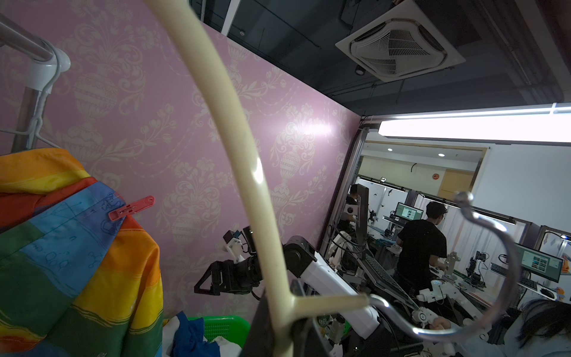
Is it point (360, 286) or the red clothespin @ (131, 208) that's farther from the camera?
Point (360, 286)

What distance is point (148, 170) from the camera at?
0.551 metres

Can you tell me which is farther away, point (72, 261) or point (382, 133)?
Point (382, 133)

